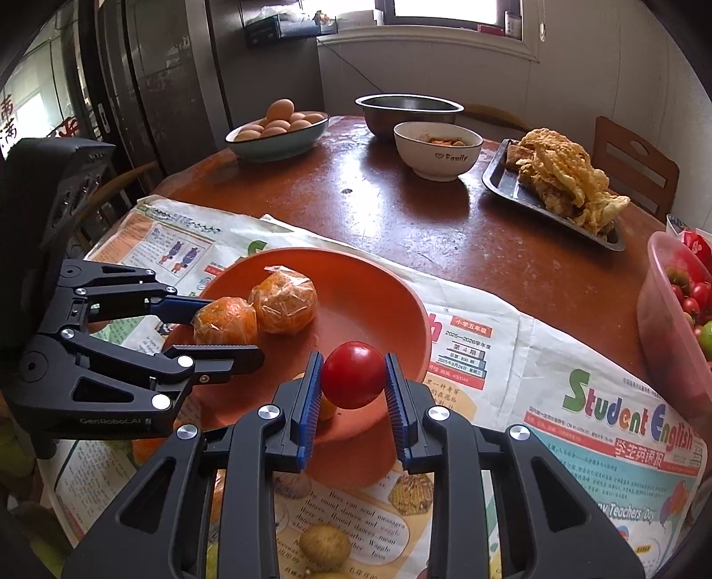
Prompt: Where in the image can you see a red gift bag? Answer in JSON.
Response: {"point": null}

